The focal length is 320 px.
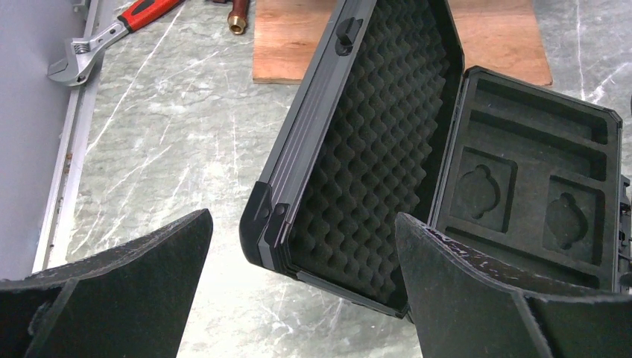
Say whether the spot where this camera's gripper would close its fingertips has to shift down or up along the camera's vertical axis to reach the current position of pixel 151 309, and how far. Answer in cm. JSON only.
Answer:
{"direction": "down", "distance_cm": 2.1}

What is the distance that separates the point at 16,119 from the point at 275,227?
1.326 ft

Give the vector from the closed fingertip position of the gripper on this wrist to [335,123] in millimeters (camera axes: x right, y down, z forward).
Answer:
(21, -61, 96)

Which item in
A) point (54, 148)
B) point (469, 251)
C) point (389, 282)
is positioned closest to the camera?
point (469, 251)

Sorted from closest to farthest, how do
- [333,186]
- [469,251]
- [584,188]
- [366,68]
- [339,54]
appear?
[469,251] → [339,54] → [333,186] → [366,68] → [584,188]

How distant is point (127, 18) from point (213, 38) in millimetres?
120

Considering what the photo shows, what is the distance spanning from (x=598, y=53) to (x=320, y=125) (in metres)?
0.567

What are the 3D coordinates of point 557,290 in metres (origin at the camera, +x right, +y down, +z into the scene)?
(0.048, 0.022, 0.063)

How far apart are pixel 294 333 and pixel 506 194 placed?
295mm

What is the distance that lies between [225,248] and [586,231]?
42.4cm

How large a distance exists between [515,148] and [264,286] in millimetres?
357

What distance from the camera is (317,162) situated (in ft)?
0.770

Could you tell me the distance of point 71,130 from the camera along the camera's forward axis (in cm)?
43.1

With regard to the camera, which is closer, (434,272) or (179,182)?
(434,272)

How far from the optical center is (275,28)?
18.30 inches

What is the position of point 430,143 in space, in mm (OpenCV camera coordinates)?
(138, -45, 384)

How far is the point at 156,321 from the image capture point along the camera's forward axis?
0.323 feet

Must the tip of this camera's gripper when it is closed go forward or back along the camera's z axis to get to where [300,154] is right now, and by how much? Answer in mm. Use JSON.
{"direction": "forward", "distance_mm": 51}

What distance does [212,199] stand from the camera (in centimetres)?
39.8

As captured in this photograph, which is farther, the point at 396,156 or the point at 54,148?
the point at 54,148

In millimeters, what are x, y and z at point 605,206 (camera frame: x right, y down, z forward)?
(337, 29, 369)

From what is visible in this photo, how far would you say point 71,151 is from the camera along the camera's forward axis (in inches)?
16.66

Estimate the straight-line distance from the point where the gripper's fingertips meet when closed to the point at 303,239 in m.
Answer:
0.083

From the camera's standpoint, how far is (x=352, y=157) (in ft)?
0.875

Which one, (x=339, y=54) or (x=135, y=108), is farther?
(x=135, y=108)

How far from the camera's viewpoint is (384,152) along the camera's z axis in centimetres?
30.7

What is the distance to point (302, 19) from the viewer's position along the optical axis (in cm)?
47.2
